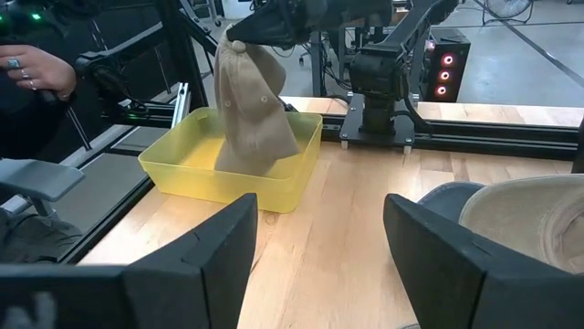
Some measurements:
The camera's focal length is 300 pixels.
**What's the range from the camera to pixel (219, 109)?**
386 millimetres

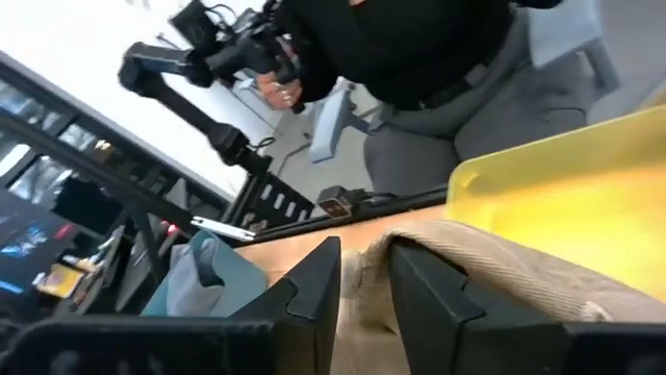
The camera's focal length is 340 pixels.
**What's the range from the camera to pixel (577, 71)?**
646 millimetres

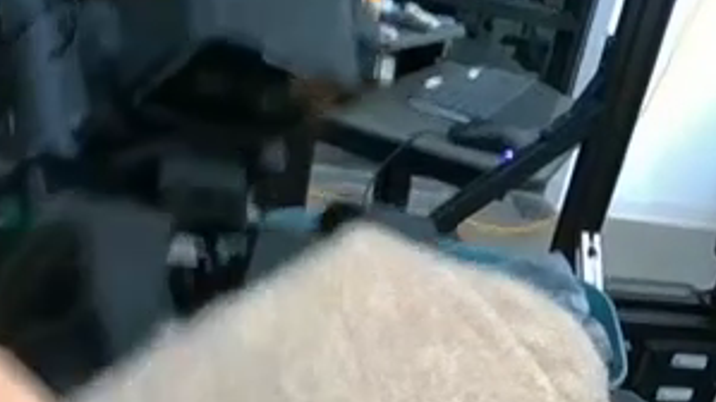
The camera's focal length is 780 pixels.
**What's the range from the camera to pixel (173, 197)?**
223 millimetres

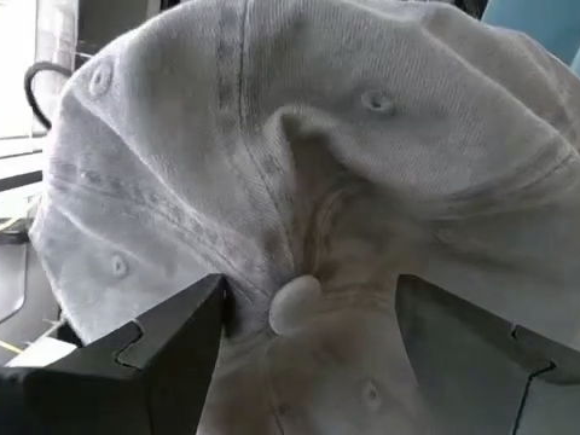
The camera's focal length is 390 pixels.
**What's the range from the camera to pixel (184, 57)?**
94 millimetres

